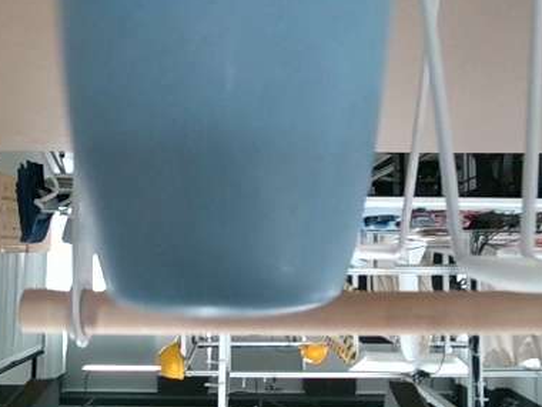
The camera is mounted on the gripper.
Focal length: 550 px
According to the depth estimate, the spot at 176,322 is 6 inches from the camera.
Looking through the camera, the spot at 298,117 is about 5 inches away.
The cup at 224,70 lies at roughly 5 inches from the camera.
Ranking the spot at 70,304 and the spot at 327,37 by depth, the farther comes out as the spot at 70,304.
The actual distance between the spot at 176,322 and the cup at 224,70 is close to 3 inches.
